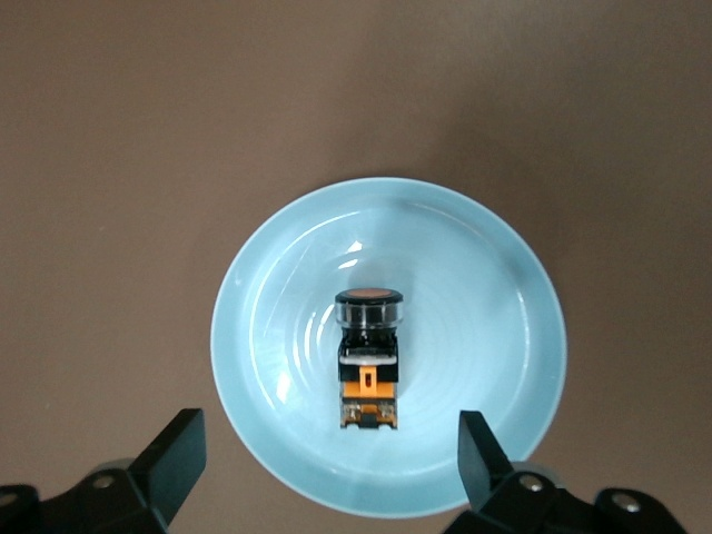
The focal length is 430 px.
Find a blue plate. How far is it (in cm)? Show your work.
Position in the image: (481, 330)
Opposite edges: (248, 446), (525, 245)
Apparent span = sqrt((525 - 248)**2 + (446 - 245)**2) = 342 px
Real span ~ 18.3 cm
Depth = focal length * real span / apparent span = 430 * 18.3 / 342 = 23.0 cm
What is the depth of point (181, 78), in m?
0.23
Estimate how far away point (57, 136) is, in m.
0.24
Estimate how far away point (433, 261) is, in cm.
22.6
